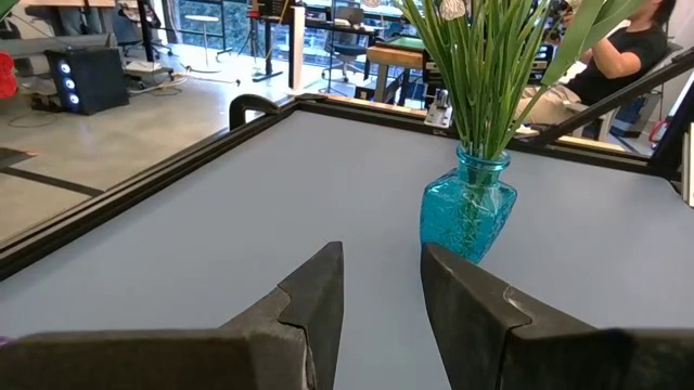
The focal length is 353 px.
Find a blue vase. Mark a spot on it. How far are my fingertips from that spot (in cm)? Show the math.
Where the fingertips would meet: pixel (383, 259), depth: about 11.0 cm
Blue vase: pixel (467, 207), depth: about 30.0 cm
Forward = object depth - fingertip depth = 30.0 - 11.0 = 19.0 cm
Right of the fingertips: about 8.9 cm
Down from the fingertips: about -1.2 cm
Total distance = sqrt(forward^2 + right^2 + down^2) = sqrt(19.0^2 + 8.9^2 + (-1.2)^2) = 21.0 cm
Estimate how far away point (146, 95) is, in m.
3.620
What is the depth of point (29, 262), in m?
0.313
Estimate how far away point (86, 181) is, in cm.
207.5
